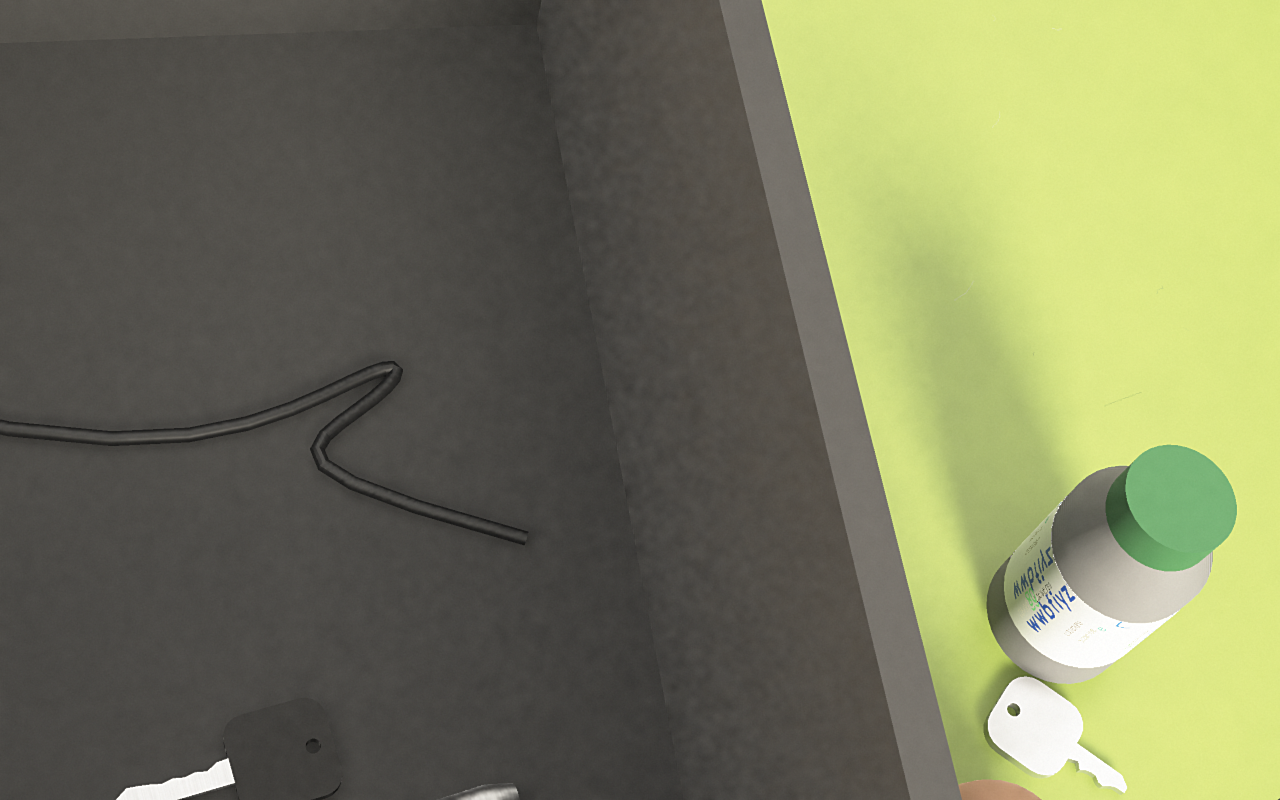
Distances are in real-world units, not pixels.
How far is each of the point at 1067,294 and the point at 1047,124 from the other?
0.216 feet

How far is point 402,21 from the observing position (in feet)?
2.002

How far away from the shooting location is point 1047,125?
64.8cm

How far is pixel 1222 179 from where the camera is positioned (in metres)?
0.651

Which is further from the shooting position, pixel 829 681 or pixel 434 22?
pixel 434 22

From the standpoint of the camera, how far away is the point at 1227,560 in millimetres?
586

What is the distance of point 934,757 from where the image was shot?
0.358 meters

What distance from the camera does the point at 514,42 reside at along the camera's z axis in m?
0.619

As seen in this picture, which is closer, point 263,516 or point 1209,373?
point 263,516

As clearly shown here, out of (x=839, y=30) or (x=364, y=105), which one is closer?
(x=364, y=105)

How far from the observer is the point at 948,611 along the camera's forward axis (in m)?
0.561

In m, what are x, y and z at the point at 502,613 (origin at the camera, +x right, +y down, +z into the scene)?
(-0.038, 0.059, 0.533)

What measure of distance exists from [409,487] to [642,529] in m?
0.067

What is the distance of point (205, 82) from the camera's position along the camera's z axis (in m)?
0.592

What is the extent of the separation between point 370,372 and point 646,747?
133 millimetres

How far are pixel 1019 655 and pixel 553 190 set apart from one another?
0.199m

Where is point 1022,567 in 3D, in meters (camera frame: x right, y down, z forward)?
(0.107, 0.047, 0.538)
